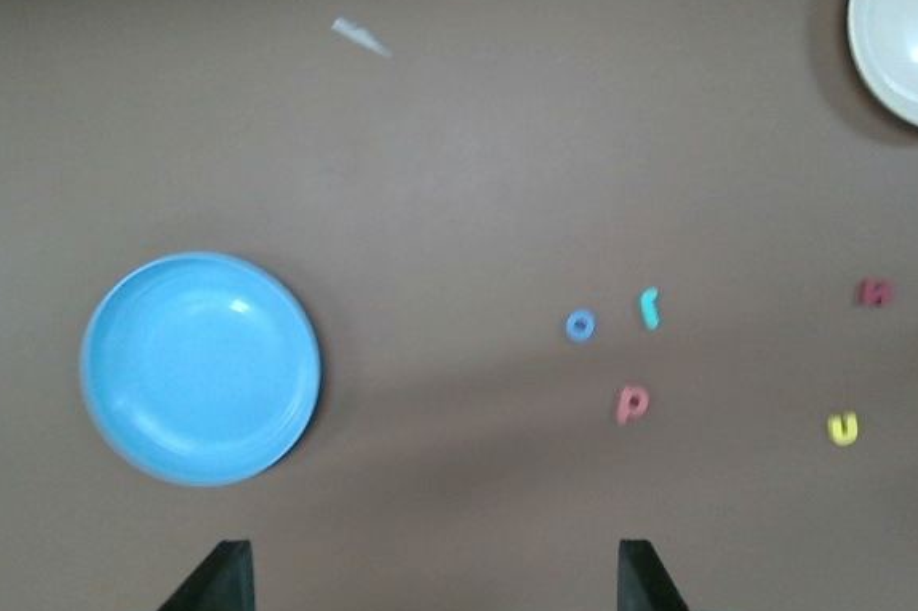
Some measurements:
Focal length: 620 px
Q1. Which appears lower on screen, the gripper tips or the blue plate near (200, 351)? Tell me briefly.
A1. The gripper tips are lower in the photo.

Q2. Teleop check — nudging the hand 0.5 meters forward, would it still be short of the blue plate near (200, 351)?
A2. No

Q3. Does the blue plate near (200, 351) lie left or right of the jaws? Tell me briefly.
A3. The blue plate near (200, 351) lies to the gripper's left.

